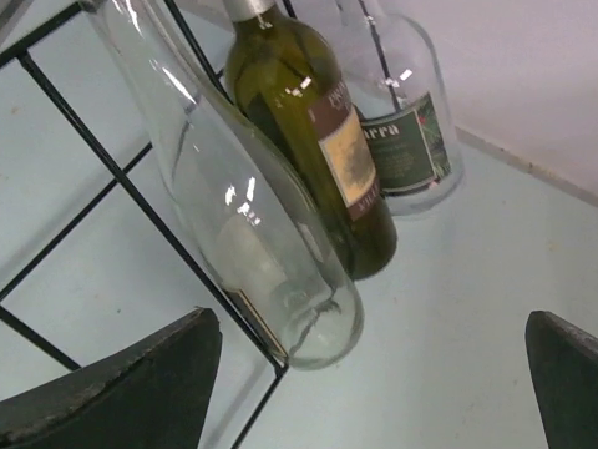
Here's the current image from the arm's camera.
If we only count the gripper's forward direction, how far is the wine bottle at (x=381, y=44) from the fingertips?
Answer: Approx. 29.0 cm.
